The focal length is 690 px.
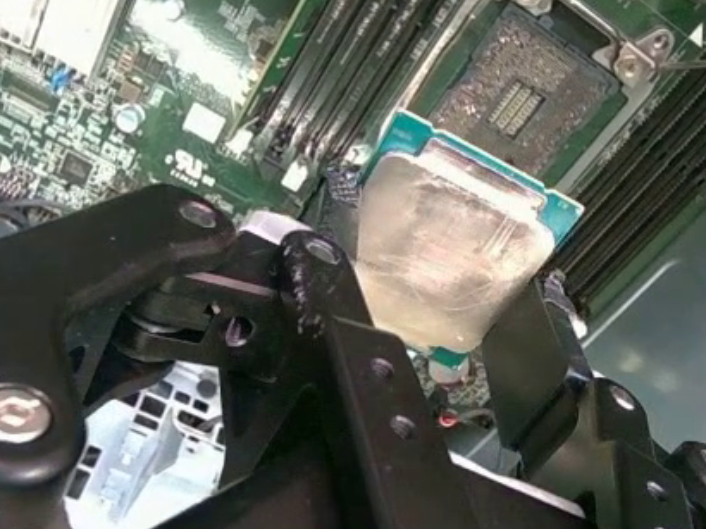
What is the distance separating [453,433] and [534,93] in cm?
19.0

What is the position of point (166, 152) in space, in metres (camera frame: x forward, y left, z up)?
(0.273, 0.072, 0.043)

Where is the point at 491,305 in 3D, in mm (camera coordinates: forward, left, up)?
(151, -31, -9)

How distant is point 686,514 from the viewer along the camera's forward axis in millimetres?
88

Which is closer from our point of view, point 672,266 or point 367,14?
point 367,14

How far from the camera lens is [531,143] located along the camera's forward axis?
25.6 cm

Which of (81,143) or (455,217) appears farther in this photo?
(81,143)

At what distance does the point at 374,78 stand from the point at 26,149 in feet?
0.46

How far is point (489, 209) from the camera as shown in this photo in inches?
5.44

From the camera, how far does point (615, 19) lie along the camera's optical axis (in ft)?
0.77

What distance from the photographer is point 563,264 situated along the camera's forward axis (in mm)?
284

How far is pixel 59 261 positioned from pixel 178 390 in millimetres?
273

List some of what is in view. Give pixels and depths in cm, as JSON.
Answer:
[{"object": "cpu", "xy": [453, 235], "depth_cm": 14.2}]

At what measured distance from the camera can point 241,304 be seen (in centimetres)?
10.7

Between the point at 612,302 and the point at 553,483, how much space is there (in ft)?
0.68

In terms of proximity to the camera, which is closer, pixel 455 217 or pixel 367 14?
pixel 455 217

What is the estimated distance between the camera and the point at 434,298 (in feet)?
0.49

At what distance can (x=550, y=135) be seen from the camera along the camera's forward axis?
0.835ft
